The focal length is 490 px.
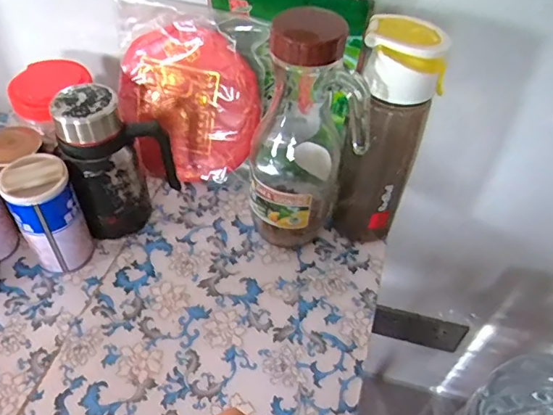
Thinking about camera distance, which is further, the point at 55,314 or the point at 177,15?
the point at 177,15

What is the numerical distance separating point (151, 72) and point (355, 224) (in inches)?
12.13

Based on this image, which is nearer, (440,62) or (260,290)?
(440,62)

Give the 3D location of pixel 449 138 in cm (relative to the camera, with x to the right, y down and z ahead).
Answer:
(20.1, -8.0, 59.8)

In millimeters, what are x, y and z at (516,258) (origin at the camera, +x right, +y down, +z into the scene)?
(327, 71, 699)

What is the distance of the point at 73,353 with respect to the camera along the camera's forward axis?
47.1 centimetres

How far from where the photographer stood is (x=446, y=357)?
36.75 inches

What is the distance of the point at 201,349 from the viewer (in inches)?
19.04

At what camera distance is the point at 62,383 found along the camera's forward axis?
1.474 ft

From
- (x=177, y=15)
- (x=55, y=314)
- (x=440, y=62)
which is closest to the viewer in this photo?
(x=440, y=62)

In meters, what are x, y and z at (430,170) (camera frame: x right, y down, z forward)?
(0.190, -0.046, 0.635)

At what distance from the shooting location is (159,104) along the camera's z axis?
0.595 meters

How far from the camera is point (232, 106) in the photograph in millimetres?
582

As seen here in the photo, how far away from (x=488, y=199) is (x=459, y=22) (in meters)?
0.268

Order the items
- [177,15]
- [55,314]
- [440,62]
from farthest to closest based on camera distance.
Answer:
1. [177,15]
2. [55,314]
3. [440,62]

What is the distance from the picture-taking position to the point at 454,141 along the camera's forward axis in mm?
601

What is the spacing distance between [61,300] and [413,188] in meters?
0.451

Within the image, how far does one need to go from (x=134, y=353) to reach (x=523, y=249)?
0.528m

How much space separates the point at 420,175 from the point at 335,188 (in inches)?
5.05

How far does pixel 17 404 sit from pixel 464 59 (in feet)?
1.787

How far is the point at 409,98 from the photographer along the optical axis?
45.0cm

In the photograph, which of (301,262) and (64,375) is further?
(301,262)

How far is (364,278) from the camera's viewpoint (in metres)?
0.555
